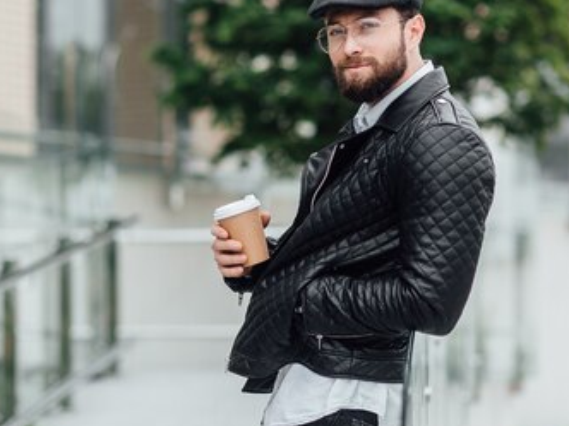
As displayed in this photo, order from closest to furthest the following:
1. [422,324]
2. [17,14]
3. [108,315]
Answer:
[422,324], [108,315], [17,14]

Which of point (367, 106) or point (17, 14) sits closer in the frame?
point (367, 106)

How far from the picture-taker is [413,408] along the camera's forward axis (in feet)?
11.6

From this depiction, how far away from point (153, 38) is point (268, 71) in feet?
8.37

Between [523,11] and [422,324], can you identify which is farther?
[523,11]

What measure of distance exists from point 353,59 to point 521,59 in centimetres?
632

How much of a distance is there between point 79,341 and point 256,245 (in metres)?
5.40

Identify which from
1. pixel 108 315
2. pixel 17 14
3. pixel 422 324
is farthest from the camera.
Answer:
pixel 17 14

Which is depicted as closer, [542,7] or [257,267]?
[257,267]

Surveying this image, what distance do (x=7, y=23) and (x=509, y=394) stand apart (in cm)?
385

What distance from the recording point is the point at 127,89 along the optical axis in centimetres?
1155

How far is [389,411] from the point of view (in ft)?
11.2

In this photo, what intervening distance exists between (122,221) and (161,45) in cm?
177

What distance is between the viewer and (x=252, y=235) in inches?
133

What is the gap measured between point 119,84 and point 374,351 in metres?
8.21

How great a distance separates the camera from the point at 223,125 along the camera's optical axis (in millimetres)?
9932

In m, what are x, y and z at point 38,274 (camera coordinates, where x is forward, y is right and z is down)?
(7.93, -1.11, 0.28)

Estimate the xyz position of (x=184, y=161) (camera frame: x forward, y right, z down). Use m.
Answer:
(12.53, -0.71, -0.36)

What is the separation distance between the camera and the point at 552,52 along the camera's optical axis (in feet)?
31.9

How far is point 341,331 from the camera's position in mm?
3278

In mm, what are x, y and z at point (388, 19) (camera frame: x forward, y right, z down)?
(3292, 191, -358)

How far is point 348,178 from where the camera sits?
3334 mm

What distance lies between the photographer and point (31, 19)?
11080 mm
